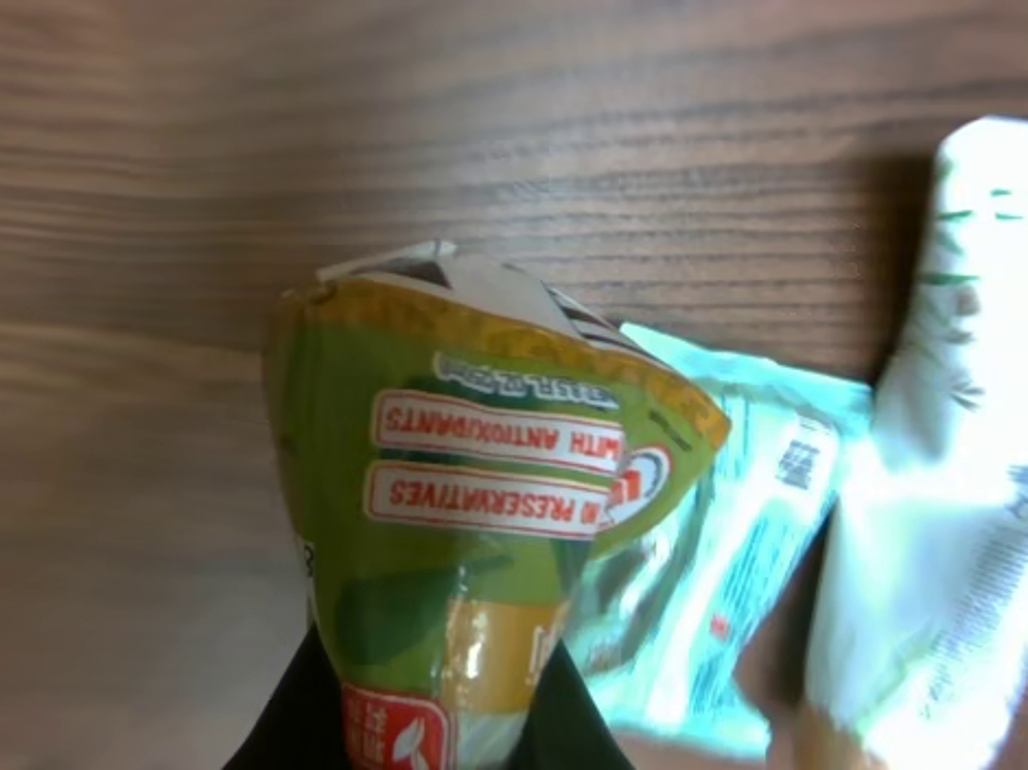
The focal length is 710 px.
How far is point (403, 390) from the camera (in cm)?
6.2
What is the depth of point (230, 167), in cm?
21.4
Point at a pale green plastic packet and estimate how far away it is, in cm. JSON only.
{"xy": [679, 593], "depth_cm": 21.4}
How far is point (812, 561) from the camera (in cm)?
24.5
